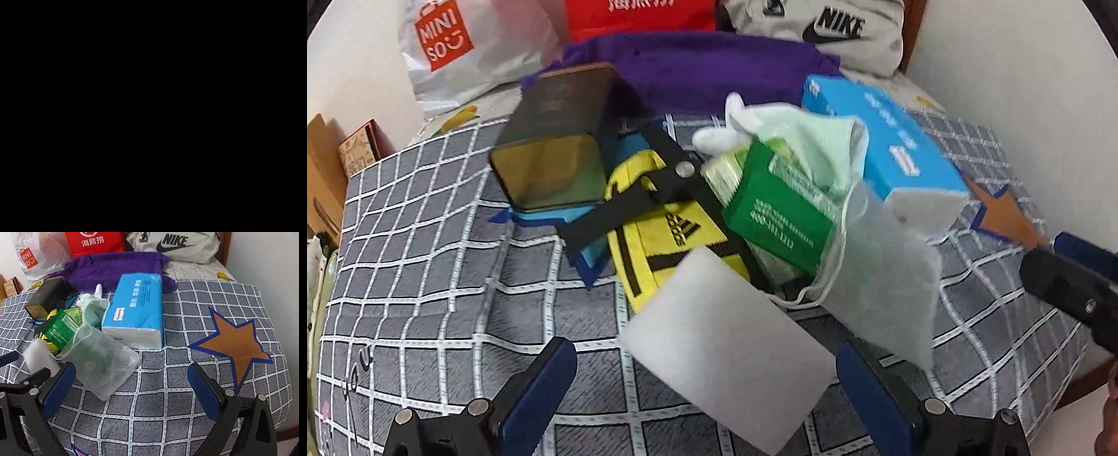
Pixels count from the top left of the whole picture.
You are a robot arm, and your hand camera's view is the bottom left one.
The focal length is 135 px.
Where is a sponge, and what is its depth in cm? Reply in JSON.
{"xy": [41, 357], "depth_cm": 18.0}
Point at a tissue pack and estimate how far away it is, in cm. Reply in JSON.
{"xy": [138, 312], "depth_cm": 20.1}
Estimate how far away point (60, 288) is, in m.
0.319
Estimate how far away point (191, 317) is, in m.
0.259
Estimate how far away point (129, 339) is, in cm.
20.7
